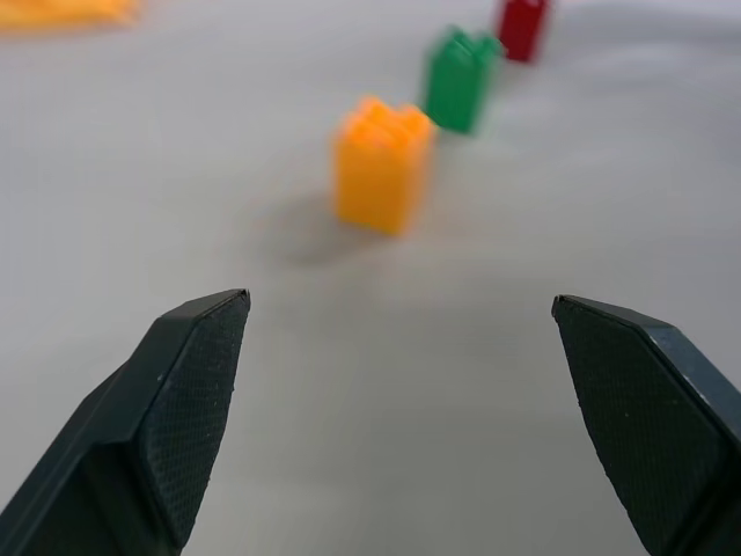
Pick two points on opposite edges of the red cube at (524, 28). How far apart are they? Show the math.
Actual size ≈ 2.9 cm
Edges: (499, 23), (543, 33)
Size in pixels = √((543 − 499)² + (33 − 23)²) = 45 px
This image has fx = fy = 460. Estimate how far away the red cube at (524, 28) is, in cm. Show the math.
Distance = focal length × actual size / size in pixels = 460 × 2.9 / 45 = 29.6 cm
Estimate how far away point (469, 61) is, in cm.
22.8
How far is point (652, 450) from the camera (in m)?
0.069
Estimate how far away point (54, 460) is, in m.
0.054
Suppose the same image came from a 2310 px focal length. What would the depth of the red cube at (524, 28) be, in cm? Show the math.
Distance = focal length × actual size / size in pixels = 2310 × 2.9 / 45 = 148.9 cm
